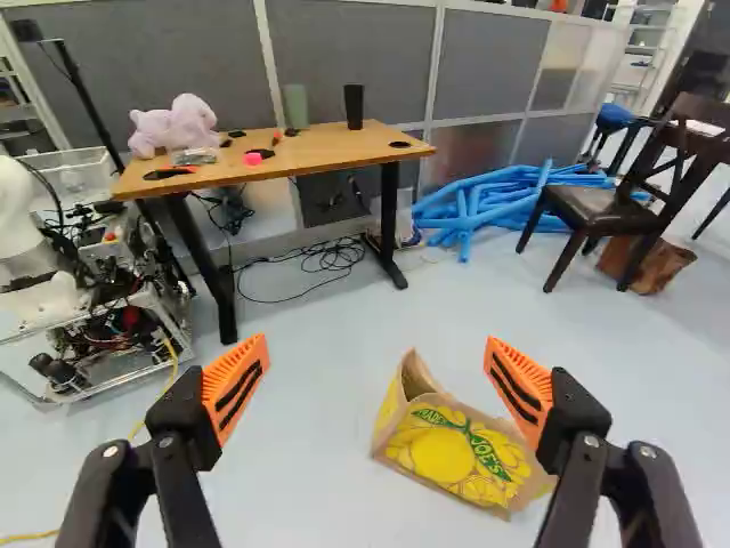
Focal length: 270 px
Which object, the pink plush or the spot at pixel (562, 145), has more distance to the camera? Format: JSON

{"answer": "spot at pixel (562, 145)"}

The spot at pixel (365, 185) is how far from the table at (341, 143) (cm)? Format: JSON

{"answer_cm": 58.2}

I'd like the distance from the camera to the floor at (314, 400). In cm, please. Format: JSON

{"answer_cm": 102.1}

